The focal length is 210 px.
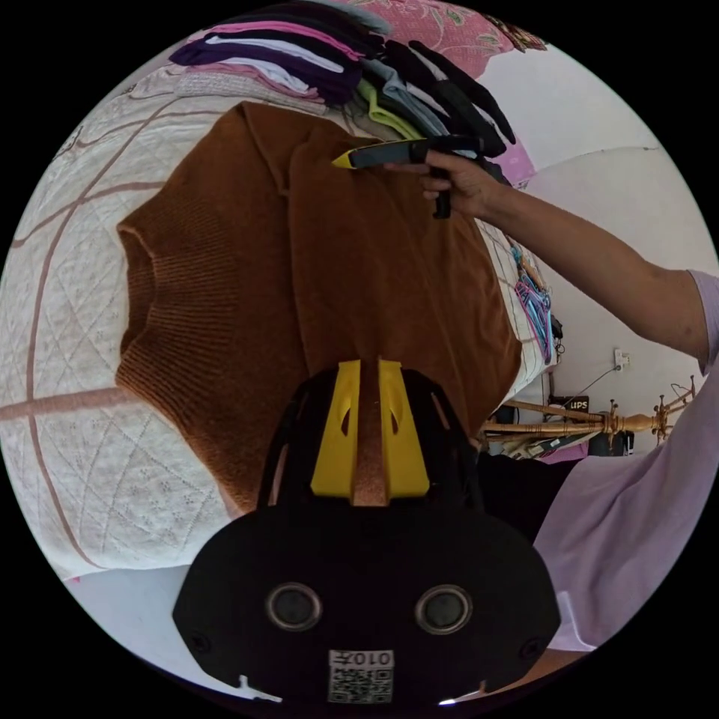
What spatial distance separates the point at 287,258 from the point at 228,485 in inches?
8.58

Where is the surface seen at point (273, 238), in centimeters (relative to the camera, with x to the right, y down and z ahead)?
(-9.4, -13.7, 18.7)

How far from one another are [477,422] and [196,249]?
0.502m

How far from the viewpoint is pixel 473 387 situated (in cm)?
37.5

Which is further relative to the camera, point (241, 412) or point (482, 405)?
point (482, 405)

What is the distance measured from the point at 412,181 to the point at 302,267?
402 millimetres

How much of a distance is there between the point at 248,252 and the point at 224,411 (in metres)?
0.151

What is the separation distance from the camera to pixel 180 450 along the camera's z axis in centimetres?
12.7

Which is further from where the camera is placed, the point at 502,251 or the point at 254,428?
the point at 502,251

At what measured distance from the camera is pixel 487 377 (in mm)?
416

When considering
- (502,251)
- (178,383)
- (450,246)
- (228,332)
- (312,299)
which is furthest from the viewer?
(502,251)

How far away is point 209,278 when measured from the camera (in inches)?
5.92

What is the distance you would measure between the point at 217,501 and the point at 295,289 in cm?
20.9

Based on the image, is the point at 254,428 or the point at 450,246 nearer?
the point at 254,428

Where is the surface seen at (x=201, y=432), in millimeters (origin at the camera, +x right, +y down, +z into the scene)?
(-124, 49, 129)

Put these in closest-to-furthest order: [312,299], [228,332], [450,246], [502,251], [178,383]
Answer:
[178,383] → [228,332] → [312,299] → [450,246] → [502,251]

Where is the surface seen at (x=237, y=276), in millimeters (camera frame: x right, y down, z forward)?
(-116, -85, 165)

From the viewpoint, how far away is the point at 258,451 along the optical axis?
6.04 inches

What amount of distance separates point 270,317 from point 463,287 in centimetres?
39.4

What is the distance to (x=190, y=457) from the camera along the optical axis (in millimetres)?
131

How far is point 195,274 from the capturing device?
143 millimetres

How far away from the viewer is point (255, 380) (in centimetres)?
16.4

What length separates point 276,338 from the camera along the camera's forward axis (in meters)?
0.180
